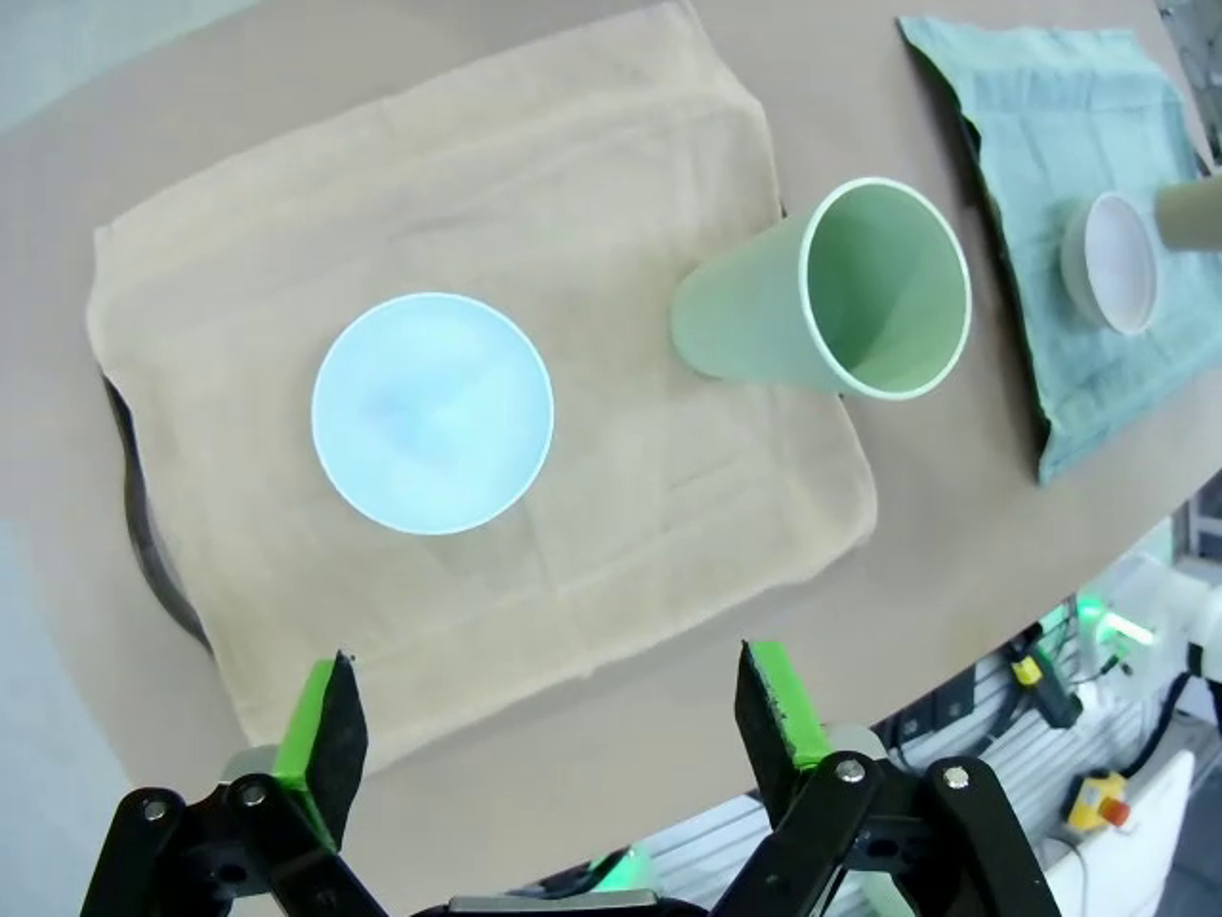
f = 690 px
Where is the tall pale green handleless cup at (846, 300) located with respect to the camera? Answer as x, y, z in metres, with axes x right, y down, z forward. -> (0.130, -0.089, 0.337)
